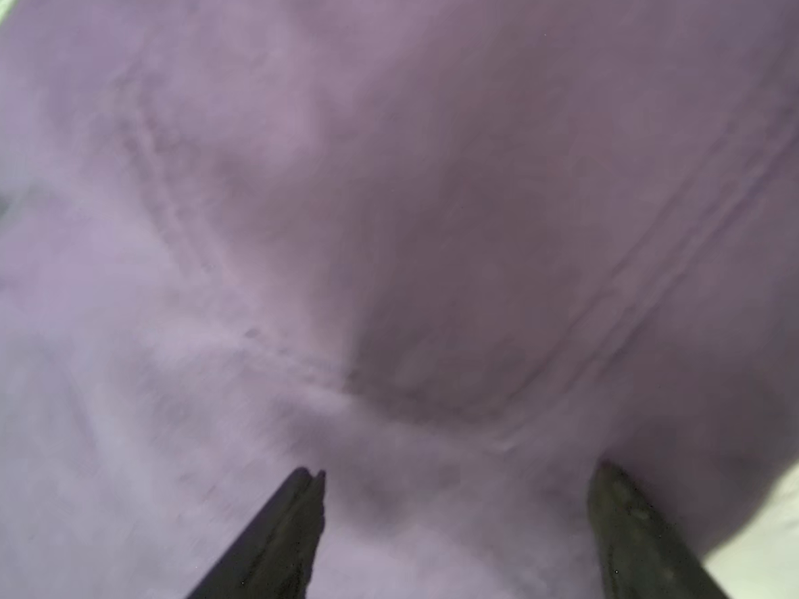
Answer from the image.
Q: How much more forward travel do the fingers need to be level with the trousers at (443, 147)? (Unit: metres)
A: Approximately 0.037 metres.
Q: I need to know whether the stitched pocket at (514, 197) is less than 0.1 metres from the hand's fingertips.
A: Yes.
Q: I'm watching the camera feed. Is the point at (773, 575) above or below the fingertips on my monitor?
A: Below.
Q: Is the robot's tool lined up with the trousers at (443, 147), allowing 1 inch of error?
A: No.
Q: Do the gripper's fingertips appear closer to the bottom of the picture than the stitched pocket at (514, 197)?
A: Yes.
